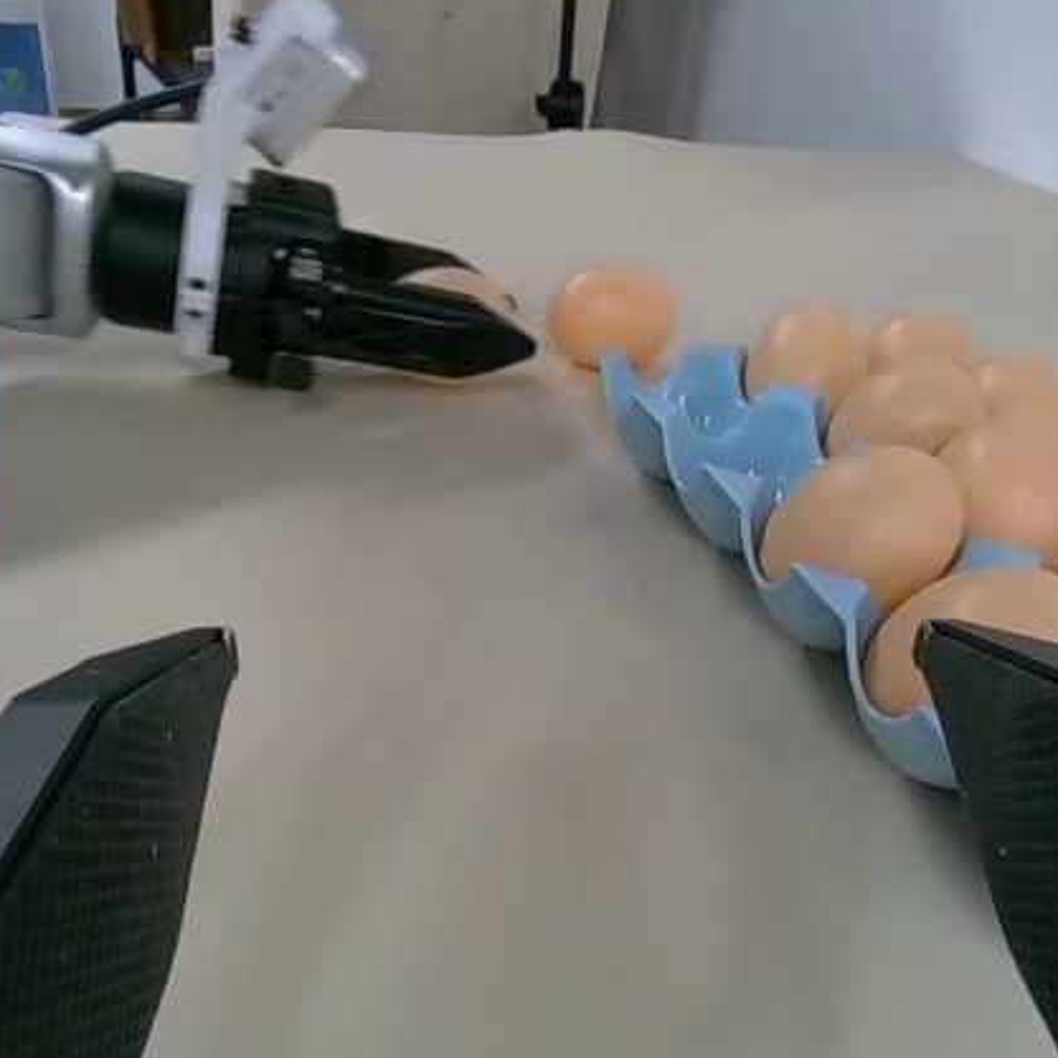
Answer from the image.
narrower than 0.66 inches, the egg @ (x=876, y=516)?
no
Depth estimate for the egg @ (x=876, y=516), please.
9.2 inches
